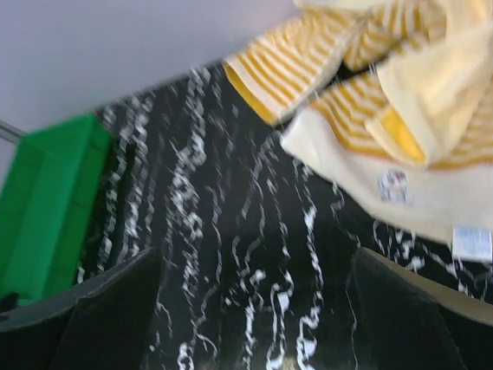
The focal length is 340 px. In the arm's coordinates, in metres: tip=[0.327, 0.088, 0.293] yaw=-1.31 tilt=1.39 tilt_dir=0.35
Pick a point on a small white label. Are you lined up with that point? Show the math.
Small white label: pixel (473, 246)
Going straight down, the gripper lands at: (372, 337)
Error right in the picture ≈ 0.117 m
Error up in the picture ≈ 0.077 m
Picture right, in the arm's axes = (cos(yaw), sin(yaw)) = (cos(-1.31), sin(-1.31)) = (0.258, -0.966)
Picture up, in the arm's axes = (-sin(yaw), cos(yaw)) = (0.966, 0.258)
Move = error right · picture right + error up · picture up = 0.117 · (0.258, -0.966) + 0.077 · (0.966, 0.258) = (0.105, -0.093) m
New position = tip + move = (0.327, 0.088) + (0.105, -0.093) = (0.432, -0.005) m
Length of the move = √(0.105² + (-0.093)²) = 0.140 m
Lined up (within 0.02 m)? 0.140 ≥ 0.02, so no
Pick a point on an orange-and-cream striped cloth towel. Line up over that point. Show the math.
Orange-and-cream striped cloth towel: pixel (445, 107)
Going straight down, the gripper lands at: (372, 337)
Error right in the picture ≈ 0.130 m
Error up in the picture ≈ 0.229 m
Picture right, in the arm's axes = (cos(yaw), sin(yaw)) = (cos(-1.31), sin(-1.31)) = (0.258, -0.966)
Picture up, in the arm's axes = (-sin(yaw), cos(yaw)) = (0.966, 0.258)
Move = error right · picture right + error up · picture up = 0.130 · (0.258, -0.966) + 0.229 · (0.966, 0.258) = (0.255, -0.066) m
New position = tip + move = (0.327, 0.088) + (0.255, -0.066) = (0.582, 0.022) m
Length of the move = √(0.255² + (-0.066)²) = 0.263 m
Lined up before the move (within 0.02 m)? 0.263 ≥ 0.02, so no
